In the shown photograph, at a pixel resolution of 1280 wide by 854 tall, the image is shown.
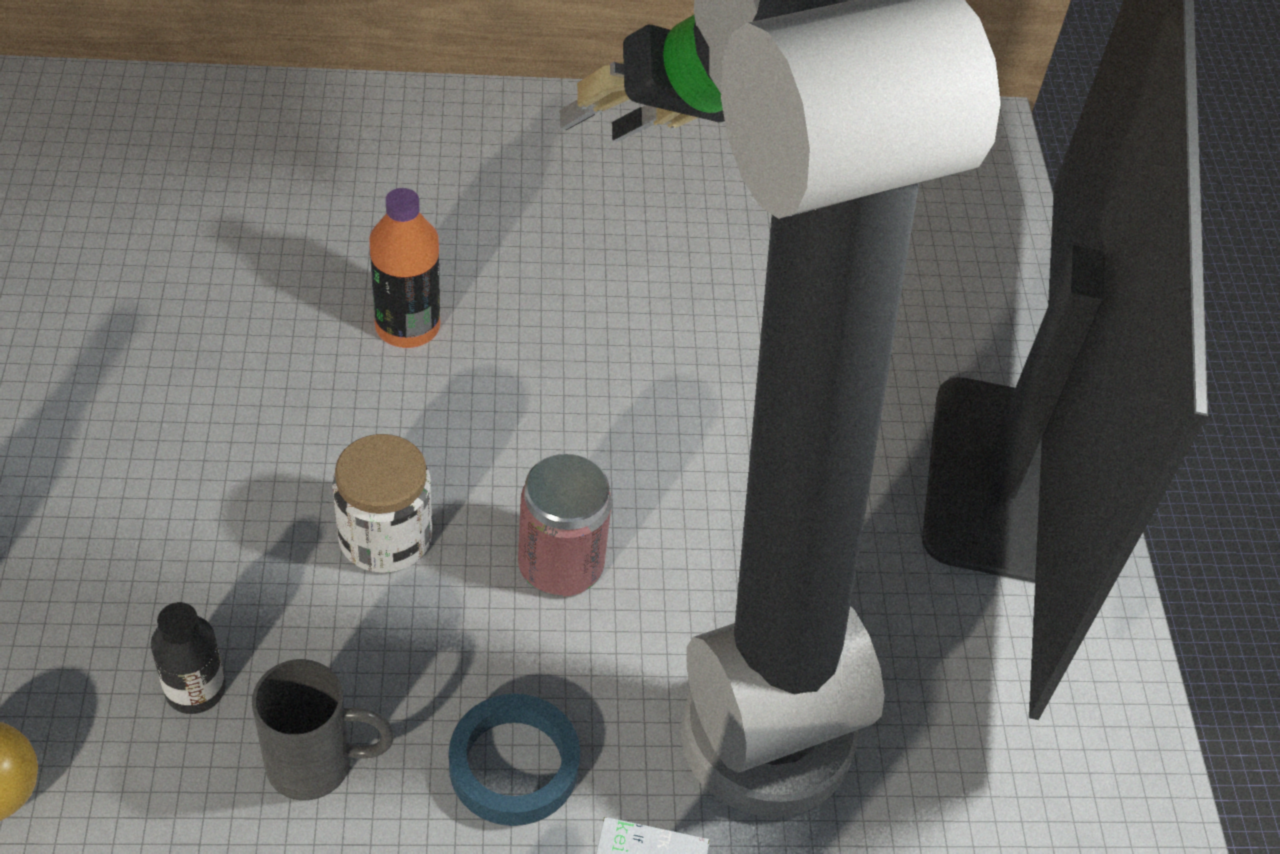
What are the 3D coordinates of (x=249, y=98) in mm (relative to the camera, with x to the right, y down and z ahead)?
(-420, -353, 1796)

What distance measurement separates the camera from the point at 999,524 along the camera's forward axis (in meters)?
1.510

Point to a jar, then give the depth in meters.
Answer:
(564, 525), 1.352 meters

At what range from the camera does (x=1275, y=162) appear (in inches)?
114.84

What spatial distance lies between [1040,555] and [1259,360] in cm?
142.3

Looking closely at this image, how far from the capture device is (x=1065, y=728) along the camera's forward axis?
1396 mm

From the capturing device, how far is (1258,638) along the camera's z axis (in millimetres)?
2294

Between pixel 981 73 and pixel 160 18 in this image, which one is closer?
pixel 981 73

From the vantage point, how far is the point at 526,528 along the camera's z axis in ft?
4.525

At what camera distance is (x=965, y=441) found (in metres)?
1.567

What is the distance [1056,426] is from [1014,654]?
0.200 meters

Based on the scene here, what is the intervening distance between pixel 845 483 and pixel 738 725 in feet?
0.798

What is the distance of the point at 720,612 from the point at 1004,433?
1.012ft

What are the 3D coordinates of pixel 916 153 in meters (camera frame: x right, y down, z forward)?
(0.150, -0.148, 0.903)

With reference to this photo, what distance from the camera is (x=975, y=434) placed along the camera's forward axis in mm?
1573

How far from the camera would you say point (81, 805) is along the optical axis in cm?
128.4

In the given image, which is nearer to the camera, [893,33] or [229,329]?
[893,33]

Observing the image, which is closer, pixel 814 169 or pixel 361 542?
pixel 814 169
